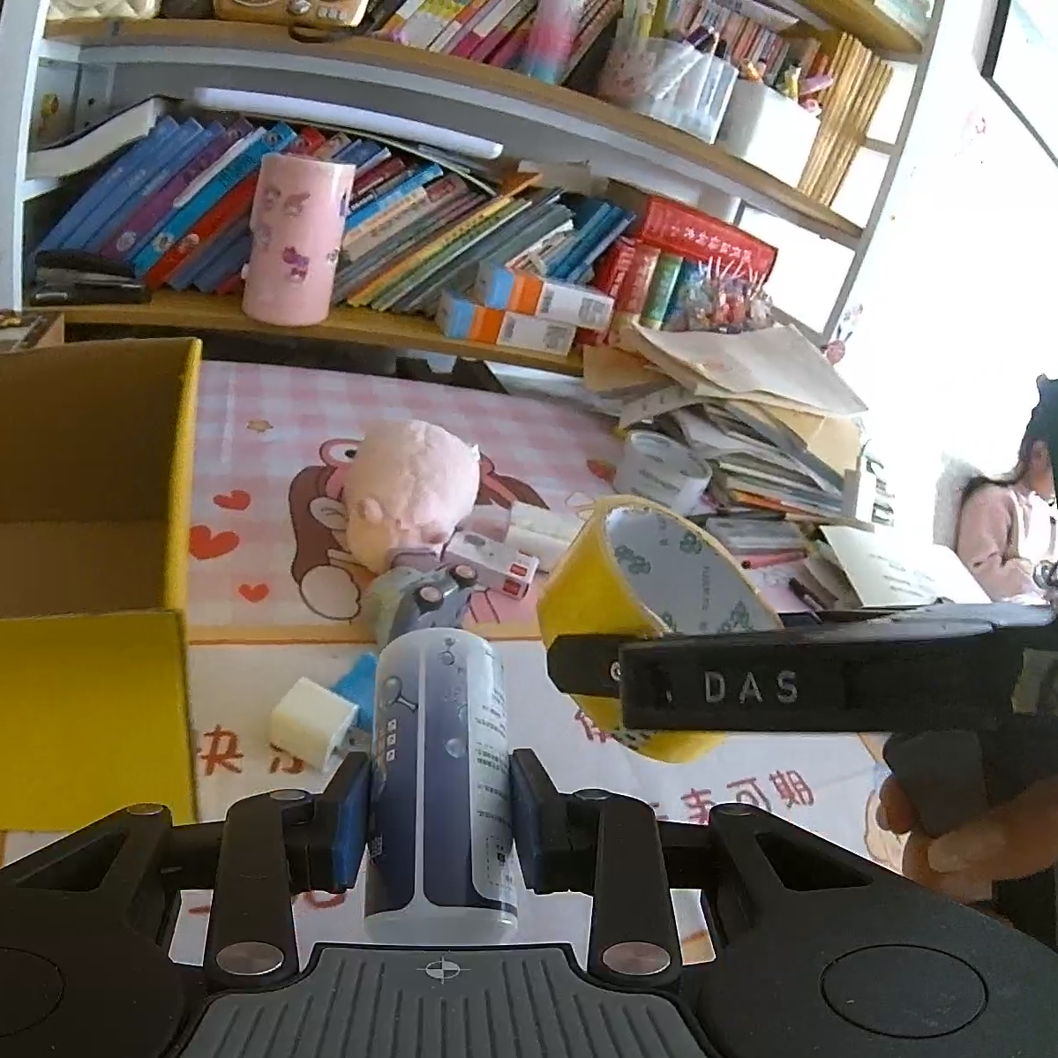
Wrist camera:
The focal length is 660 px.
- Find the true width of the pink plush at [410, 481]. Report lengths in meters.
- 0.070 meters.
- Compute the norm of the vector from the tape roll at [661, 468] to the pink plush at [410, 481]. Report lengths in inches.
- 9.9 inches.
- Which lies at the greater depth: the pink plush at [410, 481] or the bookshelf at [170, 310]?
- The bookshelf.
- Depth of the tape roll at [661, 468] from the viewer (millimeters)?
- 504 millimeters.
